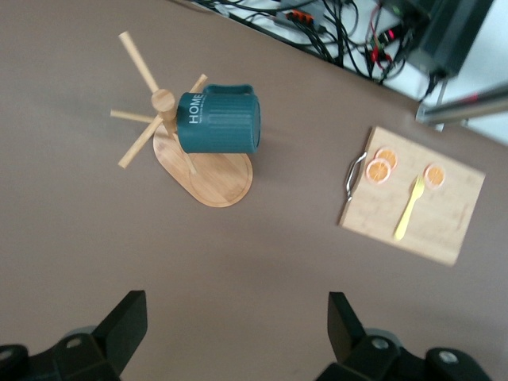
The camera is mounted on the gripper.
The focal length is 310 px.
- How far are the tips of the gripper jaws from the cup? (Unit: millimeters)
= 267
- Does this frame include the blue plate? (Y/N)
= N
